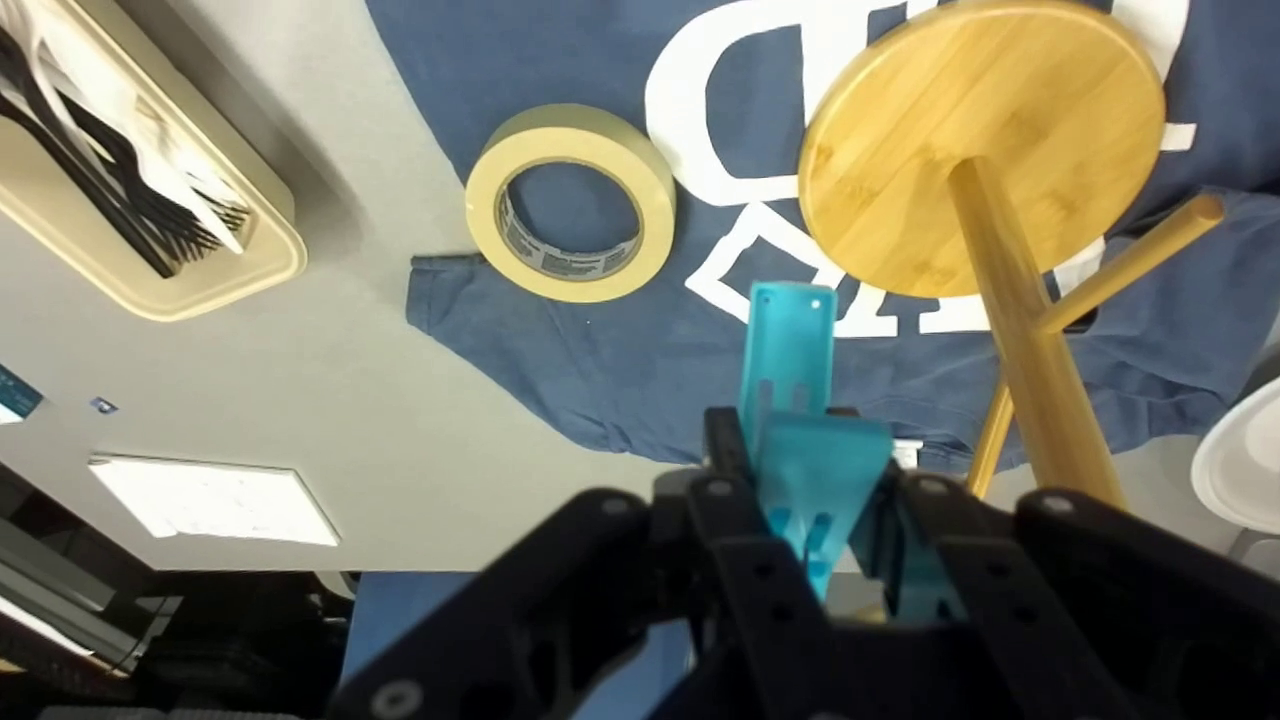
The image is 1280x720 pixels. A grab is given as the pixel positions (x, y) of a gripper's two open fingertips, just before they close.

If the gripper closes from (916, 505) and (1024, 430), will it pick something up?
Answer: No

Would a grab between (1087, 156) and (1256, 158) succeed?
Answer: No

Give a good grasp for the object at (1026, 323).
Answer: [[998, 402], [1130, 419]]

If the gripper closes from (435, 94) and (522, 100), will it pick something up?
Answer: No

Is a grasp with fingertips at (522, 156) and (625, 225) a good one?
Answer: No

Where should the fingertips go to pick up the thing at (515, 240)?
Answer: [[619, 219], [687, 245]]

